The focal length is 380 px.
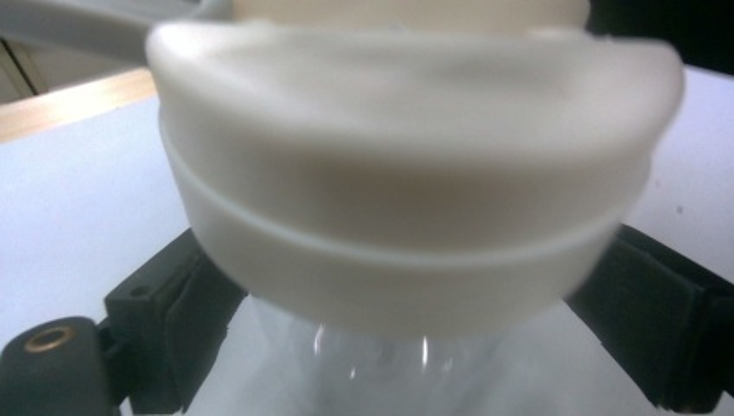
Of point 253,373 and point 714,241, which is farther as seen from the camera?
point 714,241

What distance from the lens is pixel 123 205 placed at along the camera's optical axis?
0.184m

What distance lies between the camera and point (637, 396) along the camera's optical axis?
0.432 ft

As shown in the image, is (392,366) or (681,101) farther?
(681,101)

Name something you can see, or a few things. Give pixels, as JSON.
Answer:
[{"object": "white cap", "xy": [416, 174]}]

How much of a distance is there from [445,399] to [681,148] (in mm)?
244

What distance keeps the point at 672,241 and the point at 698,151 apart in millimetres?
105

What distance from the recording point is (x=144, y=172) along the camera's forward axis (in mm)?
203

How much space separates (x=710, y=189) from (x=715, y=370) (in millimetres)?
218

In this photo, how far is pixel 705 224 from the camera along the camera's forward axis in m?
0.196

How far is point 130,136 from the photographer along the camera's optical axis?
0.742 ft

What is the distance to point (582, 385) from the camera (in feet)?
0.436

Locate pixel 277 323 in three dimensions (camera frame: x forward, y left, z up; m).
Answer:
(0.144, 0.034, -0.044)

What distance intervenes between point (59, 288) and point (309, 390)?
0.110 m

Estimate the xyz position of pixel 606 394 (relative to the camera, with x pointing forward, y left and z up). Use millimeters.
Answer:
(131, -84, -65)

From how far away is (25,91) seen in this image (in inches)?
42.35

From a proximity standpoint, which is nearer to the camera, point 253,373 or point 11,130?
point 253,373

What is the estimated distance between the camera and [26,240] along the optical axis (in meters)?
0.166
